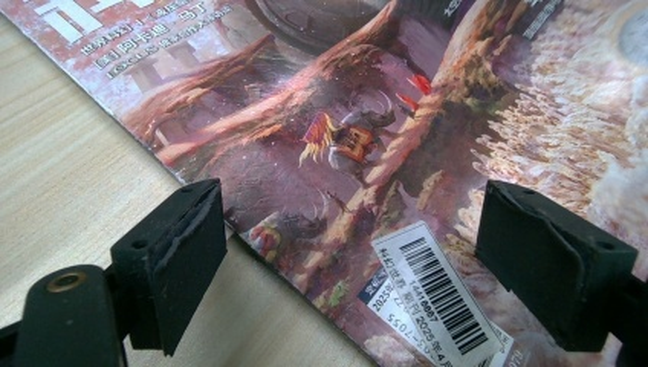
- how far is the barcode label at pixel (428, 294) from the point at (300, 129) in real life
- 0.068 metres
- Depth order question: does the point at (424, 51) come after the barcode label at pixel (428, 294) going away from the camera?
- yes
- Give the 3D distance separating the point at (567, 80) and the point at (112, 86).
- 0.183 metres
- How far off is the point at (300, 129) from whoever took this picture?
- 0.118 metres
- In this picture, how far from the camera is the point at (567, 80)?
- 0.138 metres
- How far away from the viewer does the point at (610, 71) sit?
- 0.142 metres
